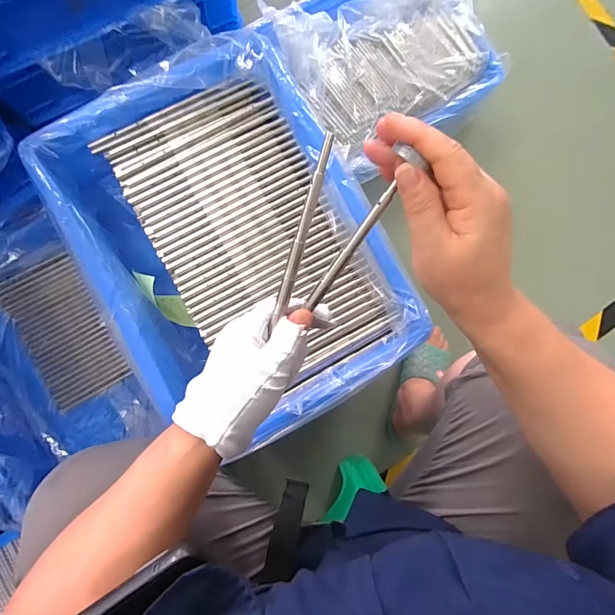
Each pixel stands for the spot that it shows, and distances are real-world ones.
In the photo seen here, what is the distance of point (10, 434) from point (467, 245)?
0.704 meters

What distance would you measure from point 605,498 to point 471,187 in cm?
22.2

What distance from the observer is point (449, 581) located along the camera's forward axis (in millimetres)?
210

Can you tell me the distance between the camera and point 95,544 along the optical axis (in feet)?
0.795

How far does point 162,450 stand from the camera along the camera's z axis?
0.828ft

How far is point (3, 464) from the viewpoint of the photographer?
1.842 feet

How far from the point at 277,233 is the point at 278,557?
33.6 centimetres

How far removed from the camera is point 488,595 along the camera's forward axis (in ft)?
0.640

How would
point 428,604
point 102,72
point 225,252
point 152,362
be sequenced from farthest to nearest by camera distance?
point 102,72
point 225,252
point 152,362
point 428,604

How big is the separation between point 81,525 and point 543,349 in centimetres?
32.4

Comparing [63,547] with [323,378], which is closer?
[63,547]

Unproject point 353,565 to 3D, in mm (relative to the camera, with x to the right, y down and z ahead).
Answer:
(30, 172, 253)

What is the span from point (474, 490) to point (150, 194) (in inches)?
18.76

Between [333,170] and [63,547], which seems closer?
[63,547]

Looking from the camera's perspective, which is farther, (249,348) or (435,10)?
(435,10)

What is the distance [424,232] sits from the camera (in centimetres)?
22.3

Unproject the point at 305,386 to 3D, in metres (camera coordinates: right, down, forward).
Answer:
(-0.002, 0.086, 0.413)

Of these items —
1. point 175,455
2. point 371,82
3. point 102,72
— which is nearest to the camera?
point 175,455

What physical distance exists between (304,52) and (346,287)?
0.427 metres

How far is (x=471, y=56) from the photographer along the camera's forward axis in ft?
2.203

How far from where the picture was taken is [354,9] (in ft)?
2.178

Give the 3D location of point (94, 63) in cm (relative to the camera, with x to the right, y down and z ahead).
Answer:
(-30.4, -34.6, 54.1)

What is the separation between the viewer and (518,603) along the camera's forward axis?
0.188 m
